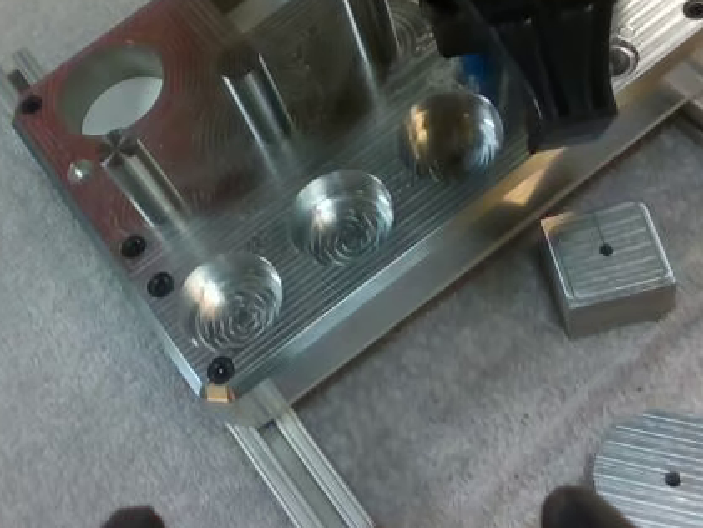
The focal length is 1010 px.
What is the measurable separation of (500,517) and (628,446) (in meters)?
0.056

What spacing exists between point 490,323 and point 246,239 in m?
0.104

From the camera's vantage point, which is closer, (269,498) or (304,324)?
(304,324)

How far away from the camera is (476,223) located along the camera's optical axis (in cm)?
38.1

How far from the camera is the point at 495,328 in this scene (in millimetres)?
410

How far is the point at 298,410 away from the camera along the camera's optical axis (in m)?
0.412

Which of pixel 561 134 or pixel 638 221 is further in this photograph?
pixel 638 221

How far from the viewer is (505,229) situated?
0.397m

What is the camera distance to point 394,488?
0.389m

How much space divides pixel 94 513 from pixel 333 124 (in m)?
0.184

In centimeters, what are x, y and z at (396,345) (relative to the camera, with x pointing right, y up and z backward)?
(1.8, -3.3, -41.6)

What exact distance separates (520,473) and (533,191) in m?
0.106

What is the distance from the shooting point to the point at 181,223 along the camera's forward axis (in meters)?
0.396

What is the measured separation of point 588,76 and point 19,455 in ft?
0.951

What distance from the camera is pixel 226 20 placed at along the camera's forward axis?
1.439ft

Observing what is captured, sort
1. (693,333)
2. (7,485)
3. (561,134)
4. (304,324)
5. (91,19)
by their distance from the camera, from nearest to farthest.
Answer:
(561,134), (304,324), (693,333), (7,485), (91,19)

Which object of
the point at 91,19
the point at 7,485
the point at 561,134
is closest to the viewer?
the point at 561,134

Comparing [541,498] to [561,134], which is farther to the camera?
[541,498]

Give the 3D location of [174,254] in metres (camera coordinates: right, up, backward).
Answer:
(-0.068, 0.004, -0.391)

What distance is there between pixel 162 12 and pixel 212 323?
0.157 metres

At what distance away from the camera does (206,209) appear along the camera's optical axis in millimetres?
397

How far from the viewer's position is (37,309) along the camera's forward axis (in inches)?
18.23

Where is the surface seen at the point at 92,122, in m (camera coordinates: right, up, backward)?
(-0.116, 0.063, -0.453)
